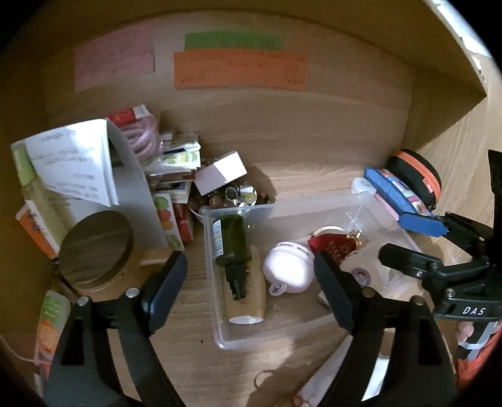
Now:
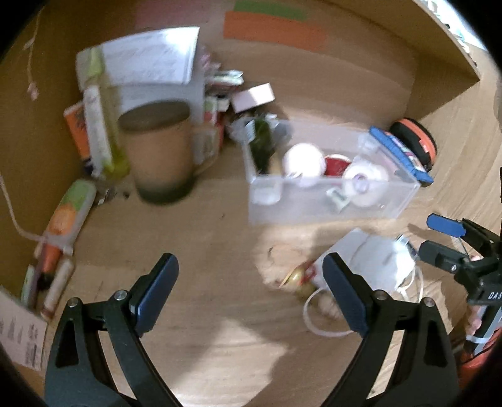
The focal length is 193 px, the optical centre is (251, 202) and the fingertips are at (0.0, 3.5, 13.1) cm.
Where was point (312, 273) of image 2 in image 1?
[300, 403]
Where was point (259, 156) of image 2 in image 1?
[232, 272]
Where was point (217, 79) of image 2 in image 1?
[167, 163]
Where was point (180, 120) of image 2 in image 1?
[122, 265]
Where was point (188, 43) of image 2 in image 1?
[100, 146]
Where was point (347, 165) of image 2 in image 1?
[342, 243]
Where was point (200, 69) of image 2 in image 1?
[136, 164]
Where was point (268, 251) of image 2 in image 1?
[254, 379]
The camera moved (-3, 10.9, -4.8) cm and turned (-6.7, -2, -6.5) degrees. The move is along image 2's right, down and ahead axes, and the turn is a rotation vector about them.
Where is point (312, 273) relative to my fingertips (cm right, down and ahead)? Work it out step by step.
In image 1: (300, 403)
Lens distortion: too large to triangulate
Depth by eye ≈ 17.0 cm
Right of the camera ≈ 5.9 cm
Down from the camera ≈ 6.8 cm
Offset = (right, down, depth) − fingertips = (5.9, 6.8, 17.0) − (0.0, 3.5, 13.1) = (5.9, 3.3, 3.9) cm
Between the fingers? no
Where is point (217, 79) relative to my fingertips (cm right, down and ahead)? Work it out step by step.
In image 1: (167, 163)
Lens distortion: too large to triangulate
Depth by eye ≈ 24.2 cm
Right of the camera ≈ -5.0 cm
Down from the camera ≈ -18.6 cm
Offset = (right, down, depth) − fingertips = (-5.0, -18.6, 24.2) − (0.0, 3.5, 13.1) = (-5.0, -22.1, 11.1) cm
Between the fingers? no
